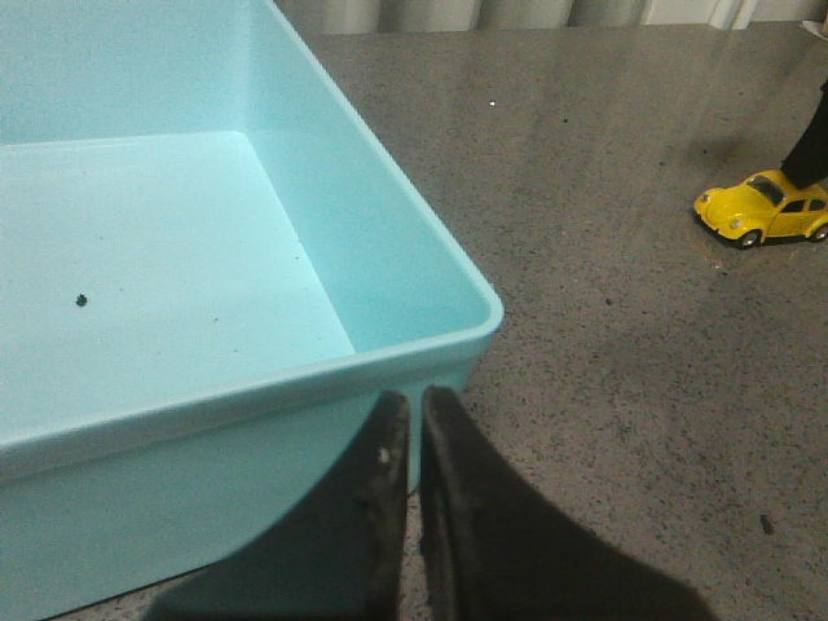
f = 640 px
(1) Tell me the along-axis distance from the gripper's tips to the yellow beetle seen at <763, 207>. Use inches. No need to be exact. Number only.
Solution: 12
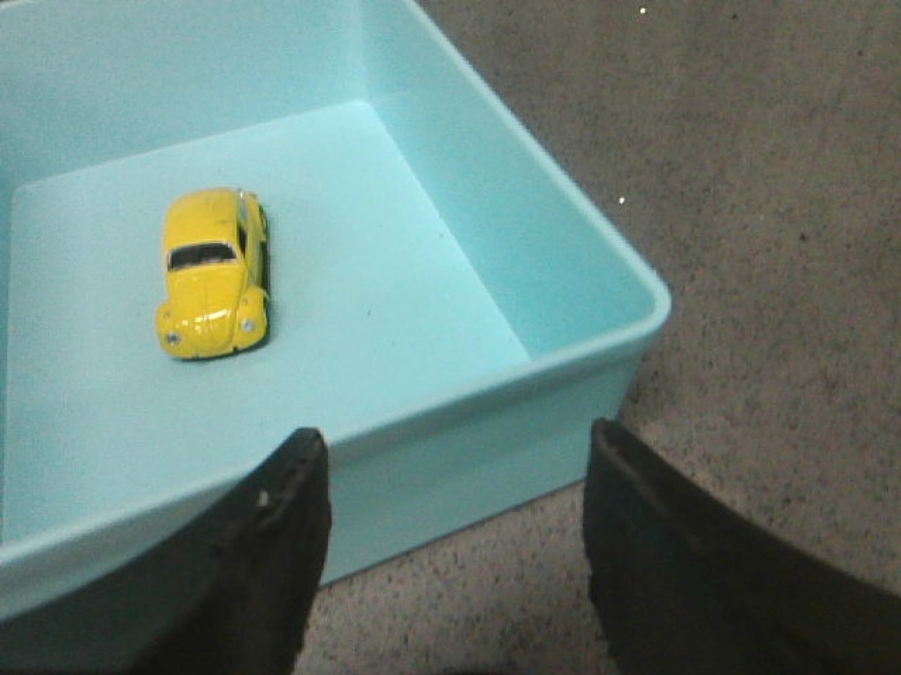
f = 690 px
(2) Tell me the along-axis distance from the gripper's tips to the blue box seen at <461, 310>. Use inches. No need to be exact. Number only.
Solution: 8
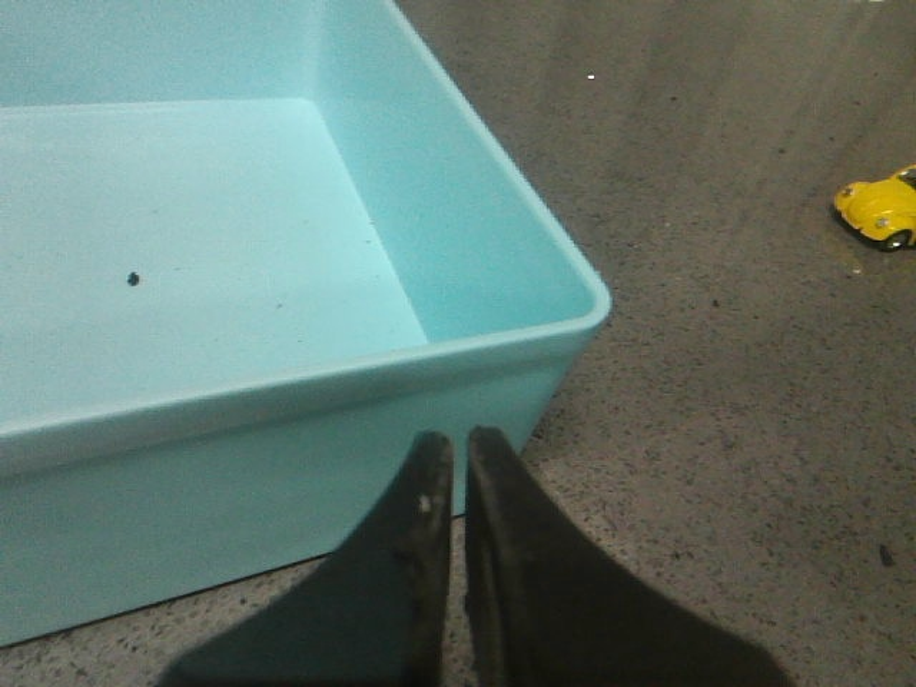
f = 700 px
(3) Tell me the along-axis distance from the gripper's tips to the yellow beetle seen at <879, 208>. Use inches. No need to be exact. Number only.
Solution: 12
